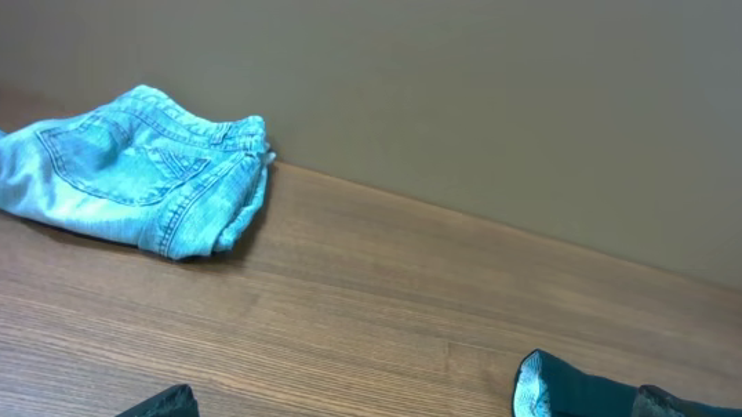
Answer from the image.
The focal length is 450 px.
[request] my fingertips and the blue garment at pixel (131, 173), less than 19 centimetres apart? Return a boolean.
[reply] false
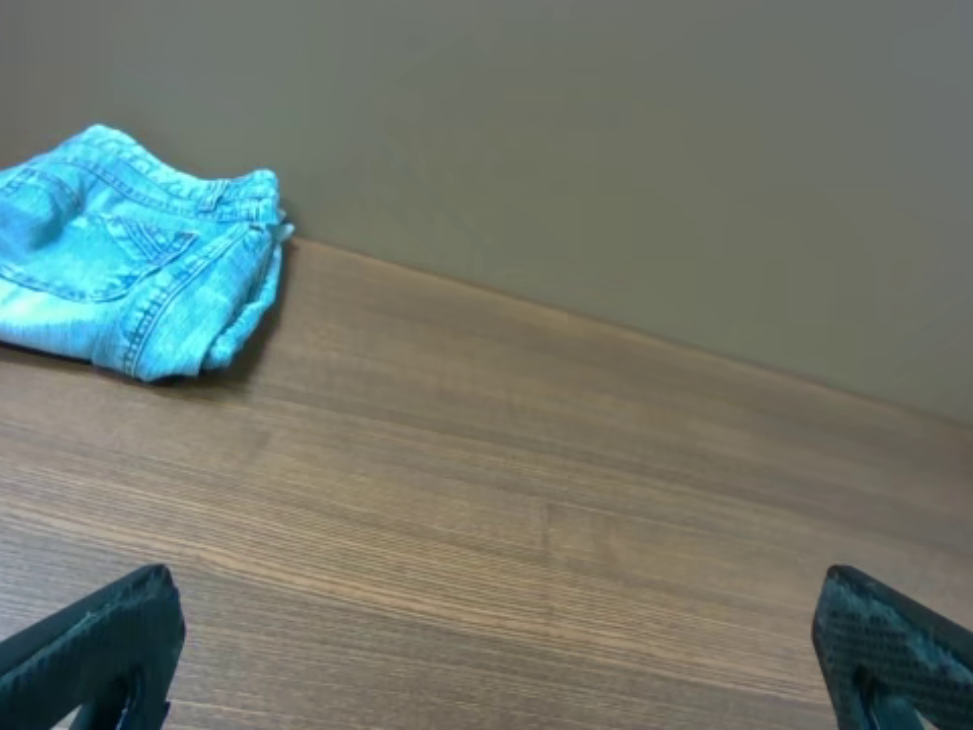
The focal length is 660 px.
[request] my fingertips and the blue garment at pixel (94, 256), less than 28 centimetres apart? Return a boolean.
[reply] false
